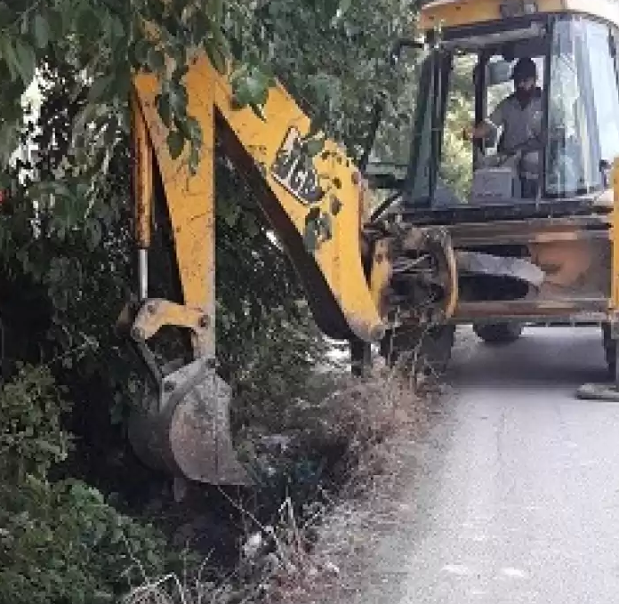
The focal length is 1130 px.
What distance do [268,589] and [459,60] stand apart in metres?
5.18

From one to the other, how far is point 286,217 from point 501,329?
4.36 meters

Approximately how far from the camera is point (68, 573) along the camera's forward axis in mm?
4986

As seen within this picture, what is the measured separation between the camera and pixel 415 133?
830cm

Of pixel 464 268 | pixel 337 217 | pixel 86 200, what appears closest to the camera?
pixel 86 200

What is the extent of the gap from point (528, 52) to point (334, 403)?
9.45 feet

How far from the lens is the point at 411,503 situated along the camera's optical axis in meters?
5.27

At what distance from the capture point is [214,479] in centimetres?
512

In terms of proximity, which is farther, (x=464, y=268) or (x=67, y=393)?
(x=464, y=268)

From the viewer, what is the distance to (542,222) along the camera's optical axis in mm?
7383

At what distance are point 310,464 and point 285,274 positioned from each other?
4.72 feet

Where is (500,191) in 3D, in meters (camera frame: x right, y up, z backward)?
(1.31, 0.76, -7.76)

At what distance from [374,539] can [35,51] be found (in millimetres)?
2851

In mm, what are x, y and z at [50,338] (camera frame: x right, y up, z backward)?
(-1422, -200, -6202)

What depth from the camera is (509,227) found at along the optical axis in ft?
24.5

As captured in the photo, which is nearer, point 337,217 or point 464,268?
point 337,217

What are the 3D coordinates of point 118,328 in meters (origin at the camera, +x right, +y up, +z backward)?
(-0.84, -0.12, -4.98)

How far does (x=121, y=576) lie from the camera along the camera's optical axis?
5209 mm

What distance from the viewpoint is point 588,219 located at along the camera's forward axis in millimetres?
7323

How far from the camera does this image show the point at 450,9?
7.90 meters

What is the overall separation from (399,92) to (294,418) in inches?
96.8

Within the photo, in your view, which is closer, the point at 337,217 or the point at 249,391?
the point at 337,217

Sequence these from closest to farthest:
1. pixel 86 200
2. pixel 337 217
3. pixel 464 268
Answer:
pixel 86 200
pixel 337 217
pixel 464 268
